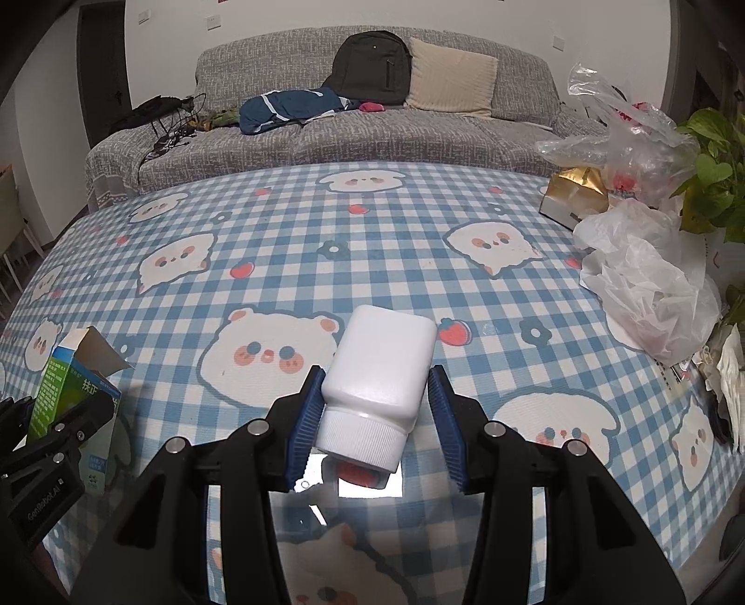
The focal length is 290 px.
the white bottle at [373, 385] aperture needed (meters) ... 0.038
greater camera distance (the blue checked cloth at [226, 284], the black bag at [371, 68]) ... black bag
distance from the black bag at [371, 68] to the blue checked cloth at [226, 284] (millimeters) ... 1243
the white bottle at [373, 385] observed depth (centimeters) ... 10.7
